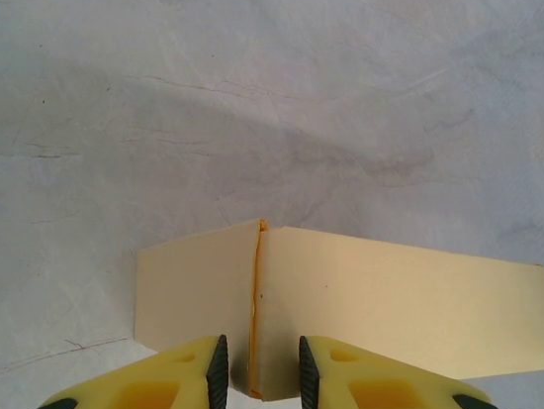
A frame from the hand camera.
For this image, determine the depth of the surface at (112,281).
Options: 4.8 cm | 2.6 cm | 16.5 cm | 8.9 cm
16.5 cm
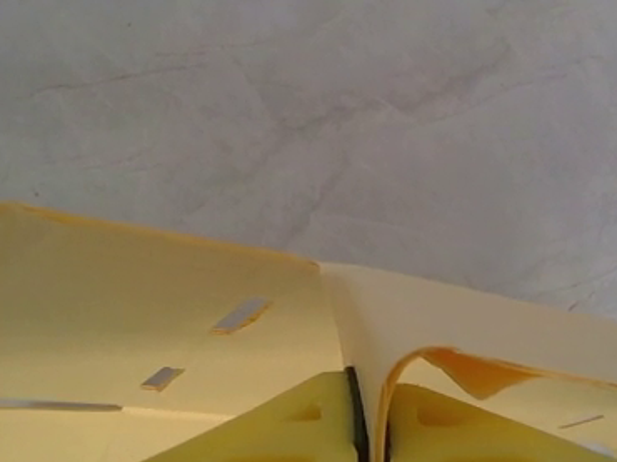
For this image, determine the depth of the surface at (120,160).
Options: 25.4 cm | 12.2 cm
25.4 cm
